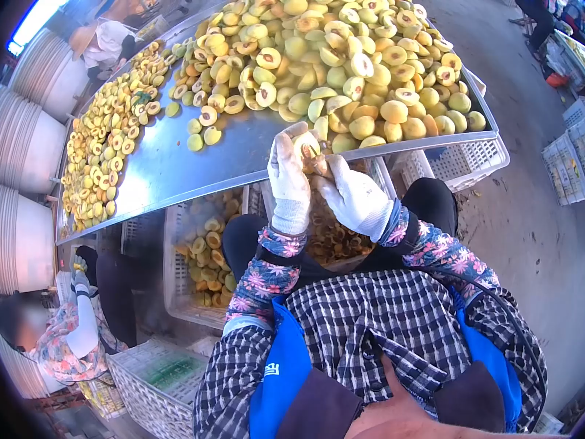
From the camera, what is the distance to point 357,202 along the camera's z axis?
11.55 inches

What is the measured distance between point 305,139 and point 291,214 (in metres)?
0.108

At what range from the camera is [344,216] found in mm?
303

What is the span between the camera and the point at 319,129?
460 millimetres

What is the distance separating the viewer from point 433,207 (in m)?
0.414

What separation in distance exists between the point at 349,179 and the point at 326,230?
407mm

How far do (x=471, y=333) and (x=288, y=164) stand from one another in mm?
307

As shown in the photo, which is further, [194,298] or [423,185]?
[194,298]

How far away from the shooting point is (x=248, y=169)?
1.761 ft

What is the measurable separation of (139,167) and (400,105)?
85.3 centimetres

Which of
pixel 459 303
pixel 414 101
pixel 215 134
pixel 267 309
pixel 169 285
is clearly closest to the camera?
pixel 459 303

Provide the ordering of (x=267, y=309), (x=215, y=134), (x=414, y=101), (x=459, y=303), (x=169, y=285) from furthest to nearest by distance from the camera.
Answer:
(x=169, y=285)
(x=215, y=134)
(x=414, y=101)
(x=267, y=309)
(x=459, y=303)

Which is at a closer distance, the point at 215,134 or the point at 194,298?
the point at 215,134

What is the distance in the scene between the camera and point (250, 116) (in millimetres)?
579

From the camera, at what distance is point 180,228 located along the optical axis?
31.87 inches

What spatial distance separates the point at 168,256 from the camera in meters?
0.734

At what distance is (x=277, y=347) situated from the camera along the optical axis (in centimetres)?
25.1

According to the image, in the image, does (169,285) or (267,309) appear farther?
(169,285)

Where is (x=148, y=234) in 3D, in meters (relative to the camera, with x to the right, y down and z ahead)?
(-0.746, 0.082, 0.991)

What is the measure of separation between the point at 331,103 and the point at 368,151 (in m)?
0.130

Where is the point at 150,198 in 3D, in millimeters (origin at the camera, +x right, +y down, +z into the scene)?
(-475, -63, 639)

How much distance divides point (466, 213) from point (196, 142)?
993 millimetres

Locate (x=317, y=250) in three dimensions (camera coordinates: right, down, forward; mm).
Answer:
(78, 100, 710)
